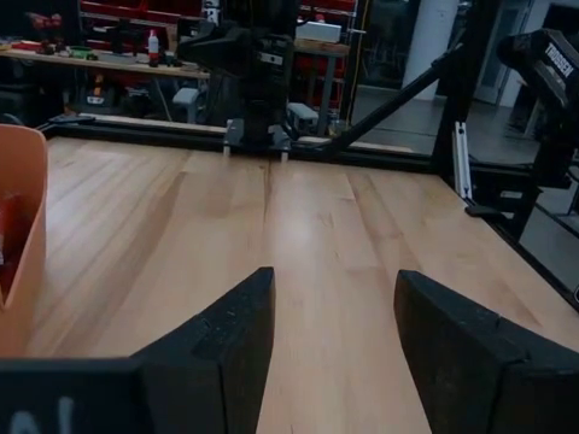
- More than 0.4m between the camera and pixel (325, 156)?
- yes
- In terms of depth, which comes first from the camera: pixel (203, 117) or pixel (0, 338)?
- pixel (0, 338)
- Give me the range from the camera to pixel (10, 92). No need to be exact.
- 2.5m
